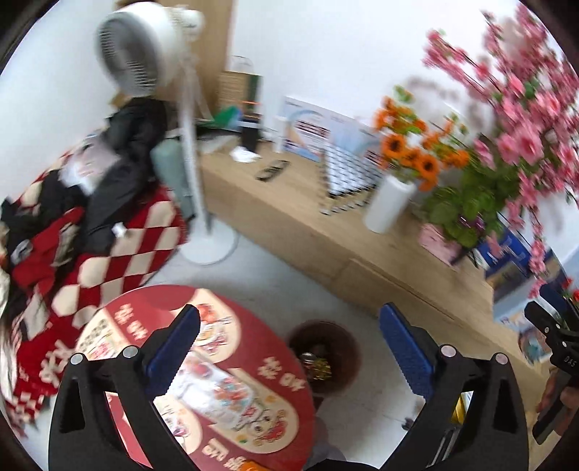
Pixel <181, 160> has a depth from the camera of 73cm.
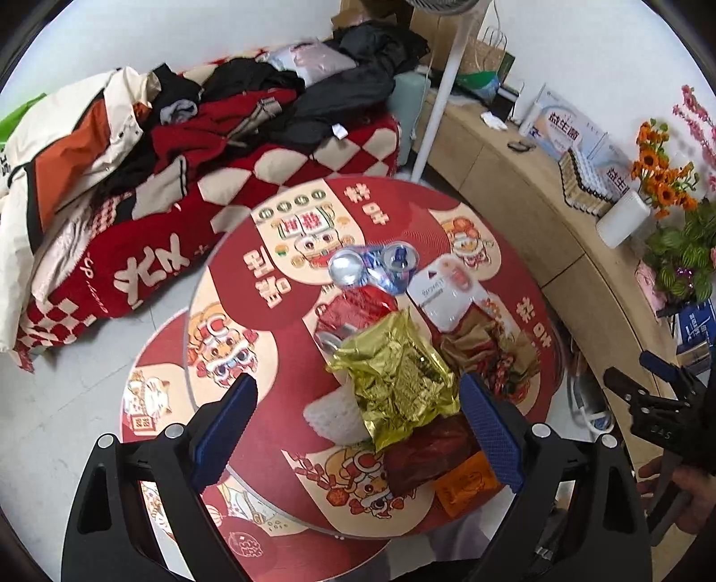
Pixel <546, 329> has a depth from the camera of 40cm.
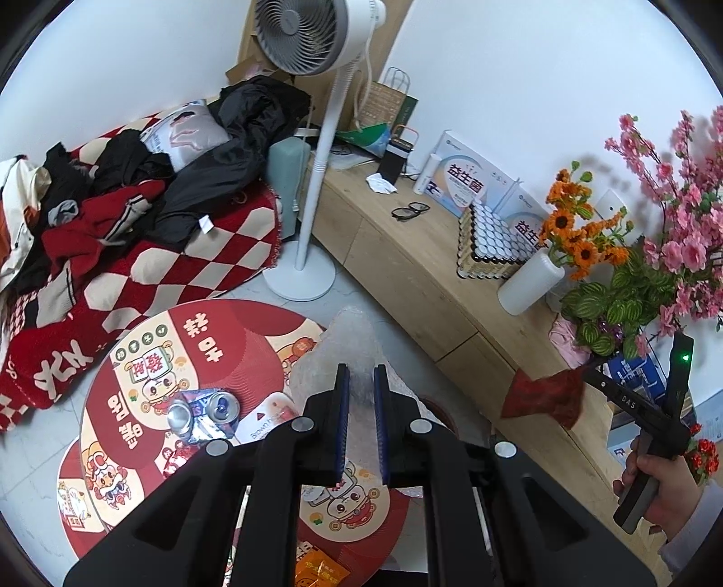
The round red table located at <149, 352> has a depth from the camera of 37cm.
